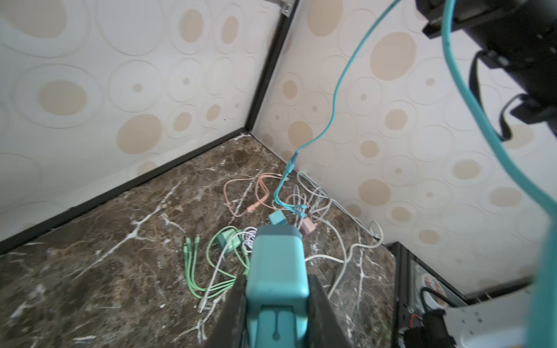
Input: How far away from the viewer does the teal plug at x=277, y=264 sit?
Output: 8.5 centimeters
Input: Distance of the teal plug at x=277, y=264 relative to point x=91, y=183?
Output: 53.0 centimeters
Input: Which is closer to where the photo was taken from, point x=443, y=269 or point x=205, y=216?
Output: point x=205, y=216
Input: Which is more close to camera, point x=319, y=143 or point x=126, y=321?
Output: point x=126, y=321
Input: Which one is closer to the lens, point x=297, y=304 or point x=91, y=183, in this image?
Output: point x=297, y=304
